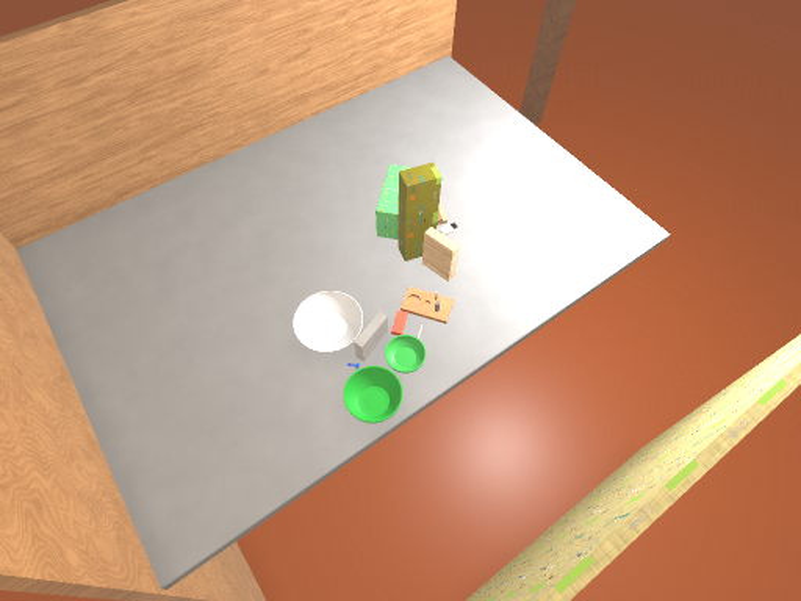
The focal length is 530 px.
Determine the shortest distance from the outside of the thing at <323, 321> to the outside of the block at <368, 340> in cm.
1.1
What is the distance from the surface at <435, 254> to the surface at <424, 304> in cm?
11.1
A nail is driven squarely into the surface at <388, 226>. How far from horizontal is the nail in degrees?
0
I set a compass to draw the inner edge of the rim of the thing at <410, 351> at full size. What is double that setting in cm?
7.9
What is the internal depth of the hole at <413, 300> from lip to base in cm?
0.8
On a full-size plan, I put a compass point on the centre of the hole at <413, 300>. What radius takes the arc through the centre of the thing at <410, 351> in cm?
13.5
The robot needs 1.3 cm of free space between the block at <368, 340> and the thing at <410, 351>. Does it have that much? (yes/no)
yes
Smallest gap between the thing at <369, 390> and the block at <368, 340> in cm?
3.3
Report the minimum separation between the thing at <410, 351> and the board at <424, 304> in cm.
6.3
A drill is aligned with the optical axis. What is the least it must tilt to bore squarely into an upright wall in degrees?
59
